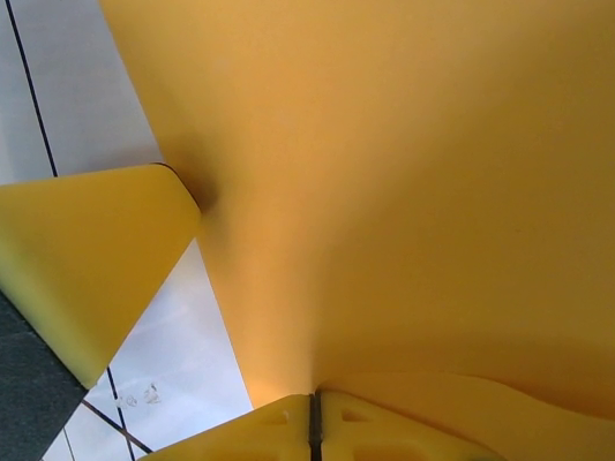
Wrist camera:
<question>Please determine whether the point at (485, 24) is closer to the camera than the point at (10, 133). Return a boolean.</question>
<answer>True</answer>
<question>When you look at this picture and think about how far things are from the camera, which would you say is nearer, the point at (455, 356) or the point at (319, 370)?</question>
<answer>The point at (455, 356).</answer>
<question>For the log: distance between the point at (553, 402) and the point at (10, 133)? No need to be exact.</question>
<answer>21 centimetres.</answer>
